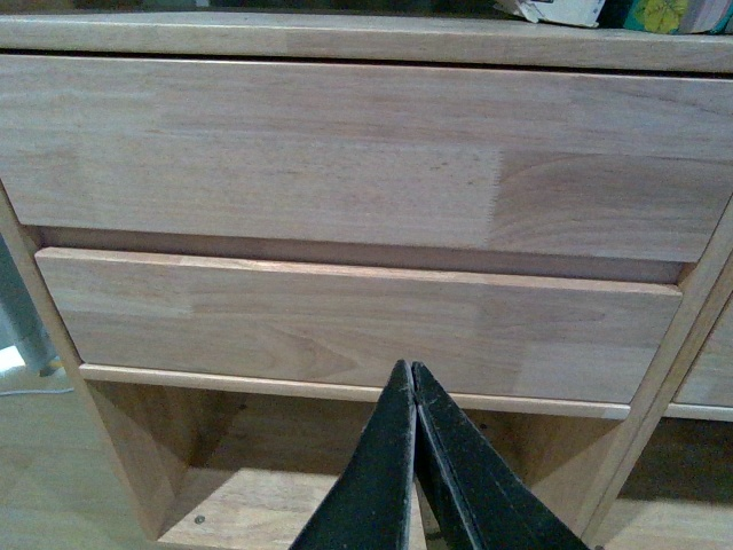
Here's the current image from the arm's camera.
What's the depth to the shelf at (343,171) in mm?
roughly 328 mm
